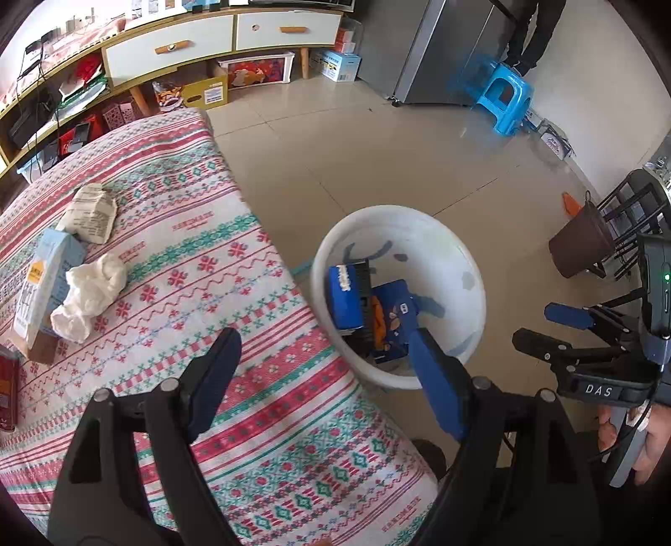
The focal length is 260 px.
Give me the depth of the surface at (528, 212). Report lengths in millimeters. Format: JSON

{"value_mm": 892}

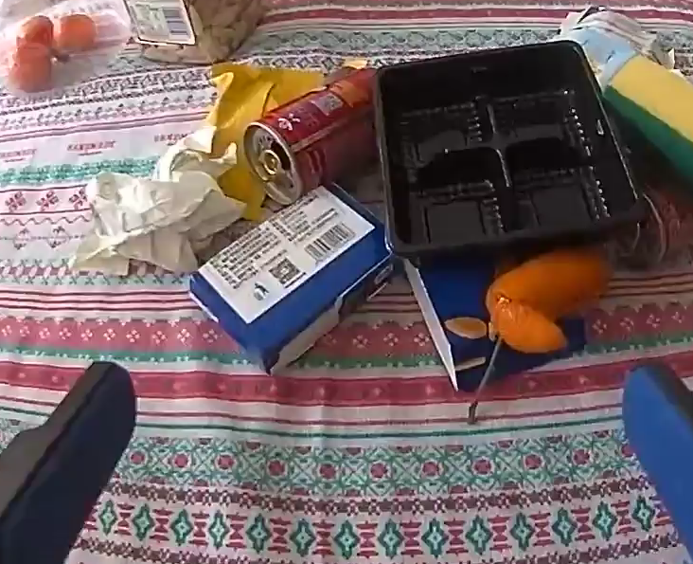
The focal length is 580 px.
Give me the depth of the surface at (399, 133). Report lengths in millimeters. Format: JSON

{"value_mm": 294}

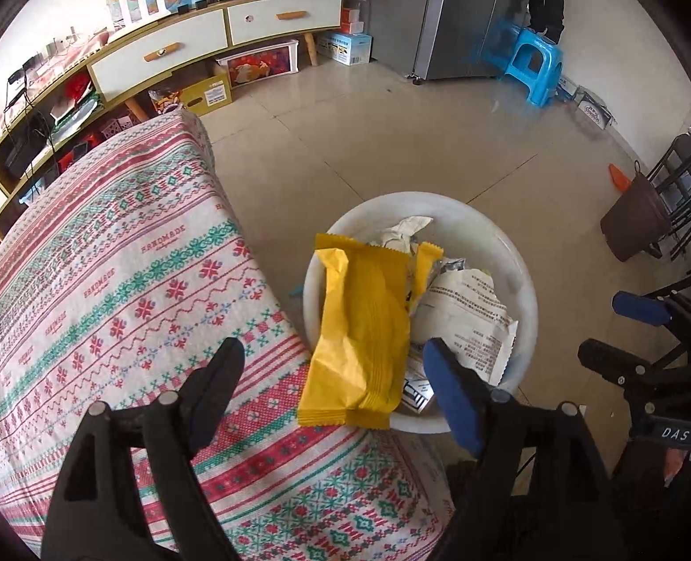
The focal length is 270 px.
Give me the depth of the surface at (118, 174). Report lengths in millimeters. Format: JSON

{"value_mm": 195}

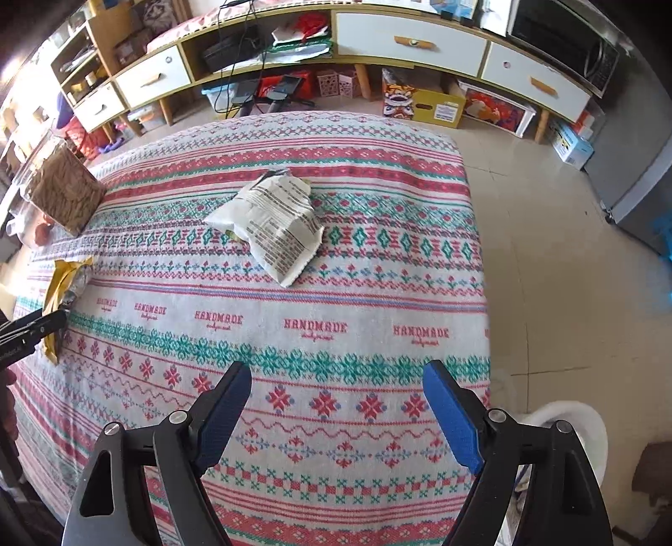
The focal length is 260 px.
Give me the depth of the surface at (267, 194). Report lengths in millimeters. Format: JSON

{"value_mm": 177}

